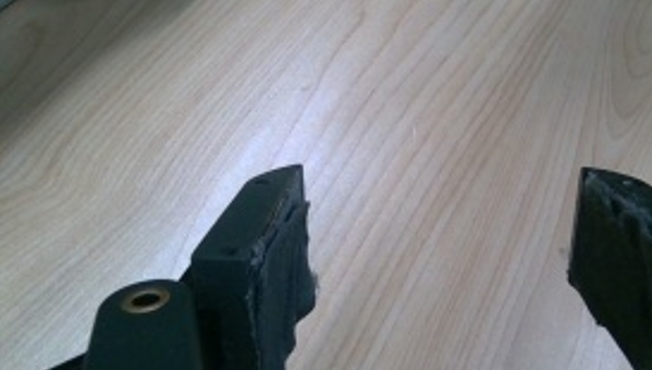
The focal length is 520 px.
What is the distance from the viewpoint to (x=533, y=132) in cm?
22.2

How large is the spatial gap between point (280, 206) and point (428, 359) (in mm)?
108

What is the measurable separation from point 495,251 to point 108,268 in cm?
13.5

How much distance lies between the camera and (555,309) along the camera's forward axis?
0.185 m

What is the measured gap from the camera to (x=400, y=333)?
17.4 centimetres

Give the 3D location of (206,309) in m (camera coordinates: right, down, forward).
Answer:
(-0.016, 0.017, 0.075)

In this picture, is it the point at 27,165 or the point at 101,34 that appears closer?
the point at 27,165

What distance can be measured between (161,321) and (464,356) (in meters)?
0.132

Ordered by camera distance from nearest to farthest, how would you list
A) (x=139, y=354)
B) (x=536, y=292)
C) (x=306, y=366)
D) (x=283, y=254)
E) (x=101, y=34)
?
(x=139, y=354)
(x=283, y=254)
(x=306, y=366)
(x=536, y=292)
(x=101, y=34)

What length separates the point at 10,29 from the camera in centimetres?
21.0

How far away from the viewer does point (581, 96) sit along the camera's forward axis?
9.30 inches

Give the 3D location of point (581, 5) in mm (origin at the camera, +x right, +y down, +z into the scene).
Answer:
(138, -97, 266)

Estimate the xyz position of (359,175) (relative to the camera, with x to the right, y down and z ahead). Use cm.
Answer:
(1.3, -0.4, 20.0)

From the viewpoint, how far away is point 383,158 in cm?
20.5

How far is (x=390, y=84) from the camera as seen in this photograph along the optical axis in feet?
0.731

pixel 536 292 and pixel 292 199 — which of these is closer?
pixel 292 199

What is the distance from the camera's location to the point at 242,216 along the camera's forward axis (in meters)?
0.086

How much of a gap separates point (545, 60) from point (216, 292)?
222 millimetres

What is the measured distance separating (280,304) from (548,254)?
0.146 meters

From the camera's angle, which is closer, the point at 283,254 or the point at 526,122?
the point at 283,254

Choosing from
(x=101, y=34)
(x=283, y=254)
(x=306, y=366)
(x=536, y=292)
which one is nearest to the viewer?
(x=283, y=254)

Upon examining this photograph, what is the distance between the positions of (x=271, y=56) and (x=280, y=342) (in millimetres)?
158

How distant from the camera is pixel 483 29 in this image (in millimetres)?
247
